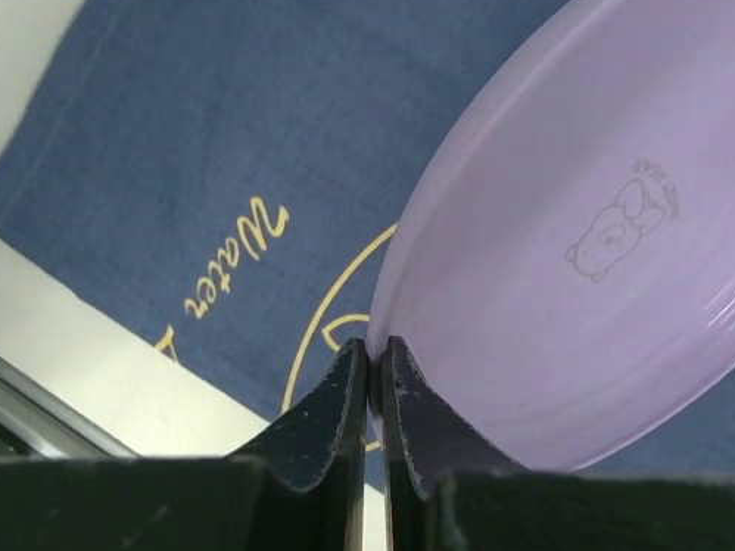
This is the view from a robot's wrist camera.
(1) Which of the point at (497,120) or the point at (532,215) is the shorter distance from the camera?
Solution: The point at (497,120).
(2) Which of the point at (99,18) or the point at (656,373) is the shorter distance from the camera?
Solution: The point at (656,373).
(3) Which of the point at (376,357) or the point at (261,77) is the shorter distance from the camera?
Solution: The point at (376,357).
